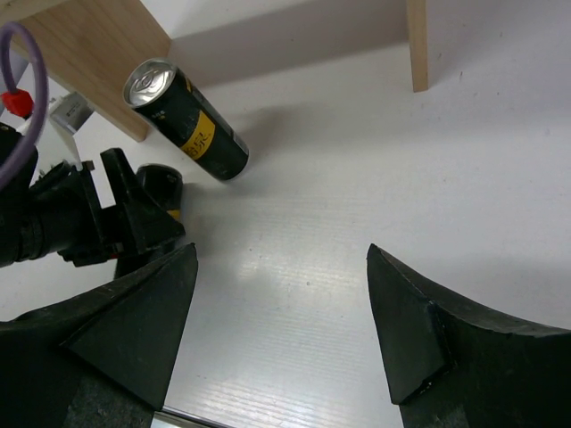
Which of pixel column 111, row 274 or pixel column 40, row 154 is the shorter distance from the camera? Pixel column 40, row 154 sits closer.
Quick check: how far is pixel column 268, row 164 from pixel column 418, row 28? (Unit: mm) I get 203 millimetres.
Pick the nearer of pixel column 91, row 275 and pixel column 396, row 242. It looks like pixel column 396, row 242 is nearer.
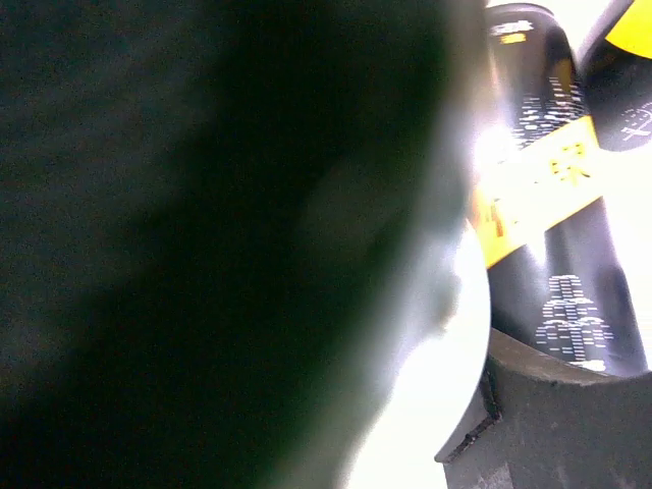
Which of pixel column 637, row 278 or pixel column 554, row 271 is the shorter distance from the camera? Pixel column 554, row 271 sits closer.
Quick check: how far is pixel column 637, row 278 from pixel column 595, row 319? (Unit: mm) I get 75 millimetres.
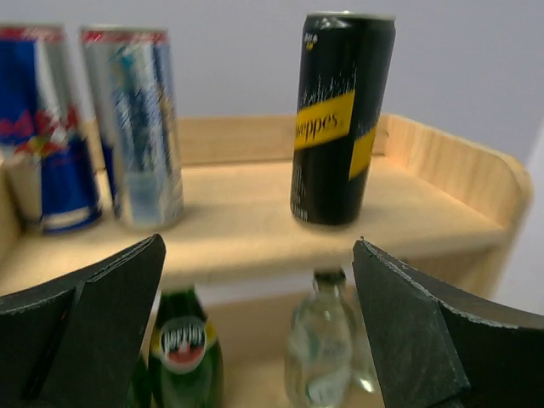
Which of pixel column 257, row 25 or pixel column 23, row 372 is the shorter distance from the camera? Pixel column 23, row 372 sits closer.
Quick check: how far is pixel column 469, row 362 from pixel column 257, row 25? (Unit: mm) I get 534 millimetres.
